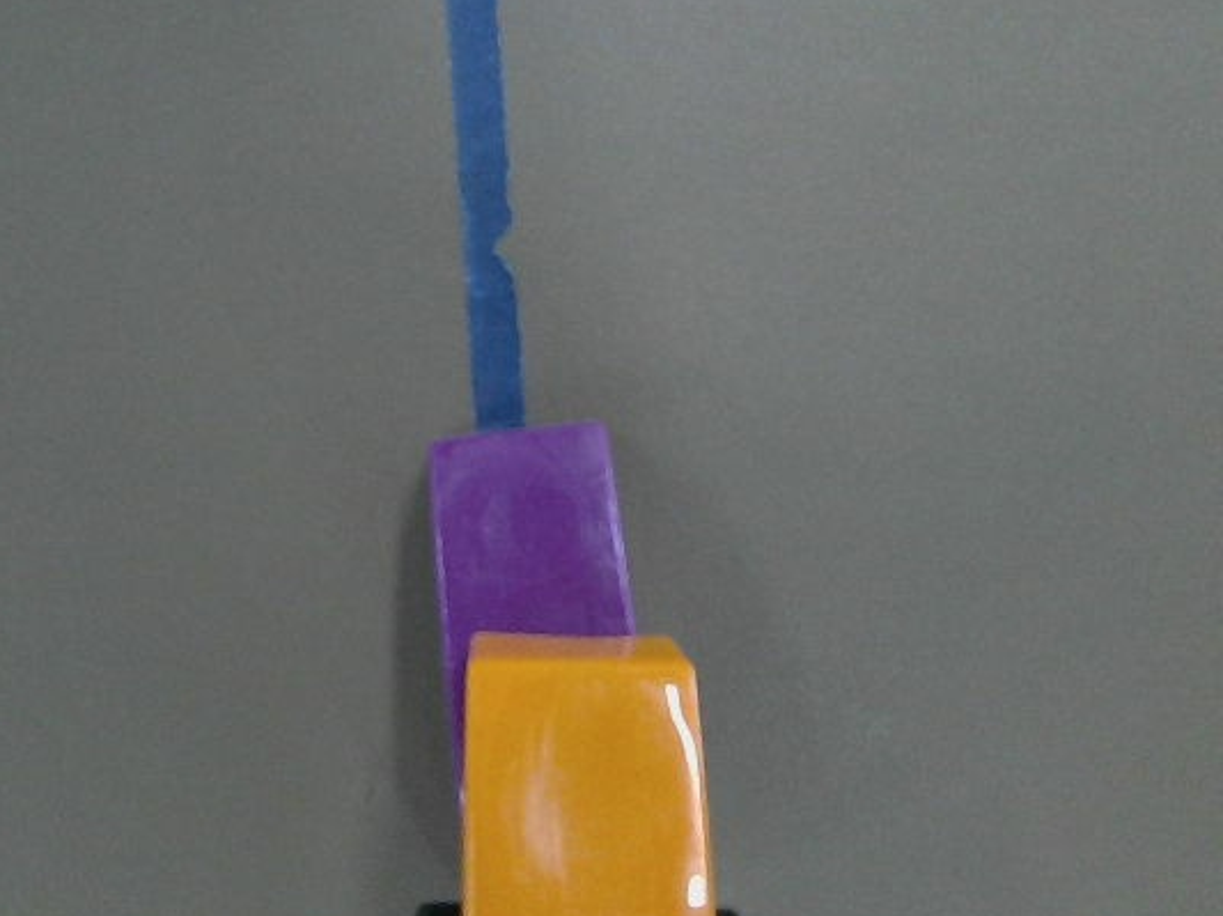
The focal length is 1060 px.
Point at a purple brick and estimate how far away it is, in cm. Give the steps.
Location: (526, 519)
Opposite edges: (441, 610), (628, 591)
Apparent size = √((628 − 441)² + (610 − 591)²) = 188 px
Real size ≈ 3.2 cm
Distance = focal length × real size ÷ apparent size = 1060 × 3.2 ÷ 188 = 18.0 cm
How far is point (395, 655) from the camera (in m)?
0.199
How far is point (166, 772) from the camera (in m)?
0.198
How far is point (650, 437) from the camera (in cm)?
20.2
